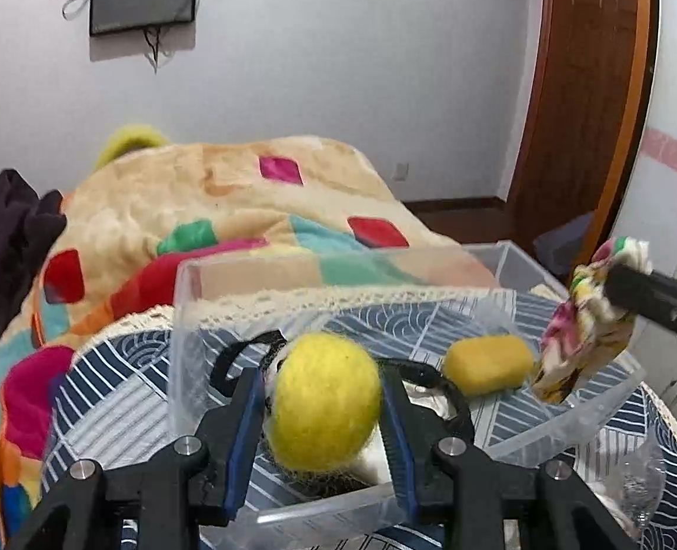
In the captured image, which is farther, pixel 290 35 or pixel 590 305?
pixel 290 35

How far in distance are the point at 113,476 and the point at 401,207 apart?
2.433 feet

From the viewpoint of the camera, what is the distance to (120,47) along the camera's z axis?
0.96 meters

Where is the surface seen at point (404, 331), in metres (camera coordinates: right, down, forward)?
(0.053, 0.045, 0.287)

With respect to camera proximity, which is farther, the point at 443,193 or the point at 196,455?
the point at 443,193

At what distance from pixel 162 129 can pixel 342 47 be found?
83.1 cm

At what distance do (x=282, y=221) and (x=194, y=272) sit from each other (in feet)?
1.00

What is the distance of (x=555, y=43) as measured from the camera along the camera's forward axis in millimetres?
1513

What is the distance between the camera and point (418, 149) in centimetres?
183.3

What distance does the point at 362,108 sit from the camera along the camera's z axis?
156.6 cm

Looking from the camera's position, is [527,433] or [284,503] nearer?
[527,433]

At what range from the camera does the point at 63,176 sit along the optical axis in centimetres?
111.7

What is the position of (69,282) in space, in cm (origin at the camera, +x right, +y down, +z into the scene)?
(-41.4, 0.7, 44.6)

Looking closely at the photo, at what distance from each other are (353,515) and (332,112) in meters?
1.62

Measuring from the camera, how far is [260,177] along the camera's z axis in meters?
0.66

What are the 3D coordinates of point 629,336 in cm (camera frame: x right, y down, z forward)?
(13.6, 2.7, 12.6)

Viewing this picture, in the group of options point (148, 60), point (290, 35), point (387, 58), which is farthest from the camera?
point (387, 58)

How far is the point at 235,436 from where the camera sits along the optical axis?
7.7 centimetres

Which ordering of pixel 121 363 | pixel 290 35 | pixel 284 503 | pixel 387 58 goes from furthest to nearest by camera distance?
pixel 387 58 → pixel 290 35 → pixel 121 363 → pixel 284 503

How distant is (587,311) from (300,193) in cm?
55.6

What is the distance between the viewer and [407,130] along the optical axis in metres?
1.74

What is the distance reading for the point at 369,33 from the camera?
135.6cm

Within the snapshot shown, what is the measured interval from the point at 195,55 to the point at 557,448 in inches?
59.40
